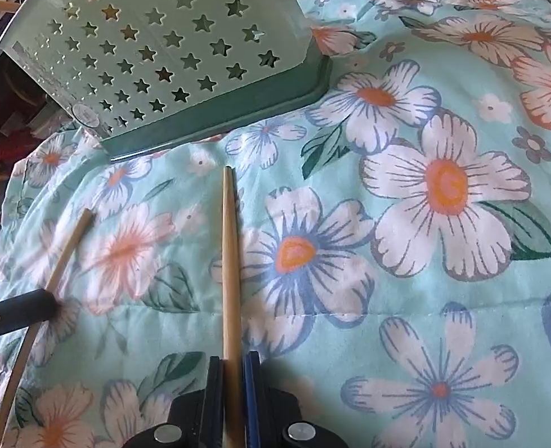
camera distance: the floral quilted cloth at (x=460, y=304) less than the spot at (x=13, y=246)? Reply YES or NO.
YES
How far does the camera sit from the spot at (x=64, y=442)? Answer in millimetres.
116 millimetres
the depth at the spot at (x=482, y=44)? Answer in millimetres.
147 millimetres
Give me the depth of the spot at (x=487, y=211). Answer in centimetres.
10.3 centimetres
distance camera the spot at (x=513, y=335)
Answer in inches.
3.2 inches
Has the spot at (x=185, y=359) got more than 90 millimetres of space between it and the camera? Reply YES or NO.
YES
